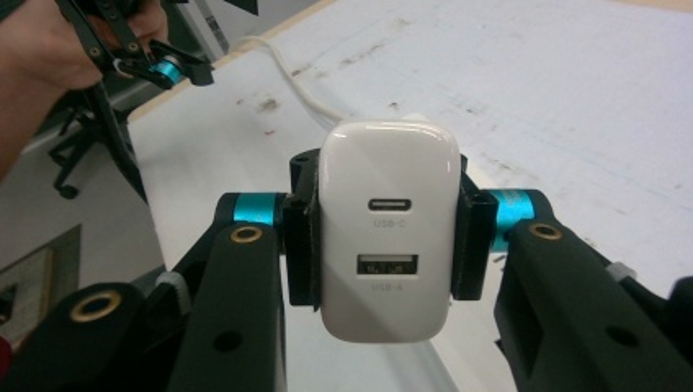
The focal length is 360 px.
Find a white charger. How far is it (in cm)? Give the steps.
Position in the image: (388, 172)
Edges: (389, 121), (389, 342)
Size in pixels = 342 - 121 = 221 px
Real size ≈ 5.9 cm
Distance = focal length · real size / size in pixels = 360 · 5.9 / 221 = 9.6 cm
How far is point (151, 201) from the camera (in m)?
0.38
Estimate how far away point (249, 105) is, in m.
0.44
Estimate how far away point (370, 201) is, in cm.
9.0
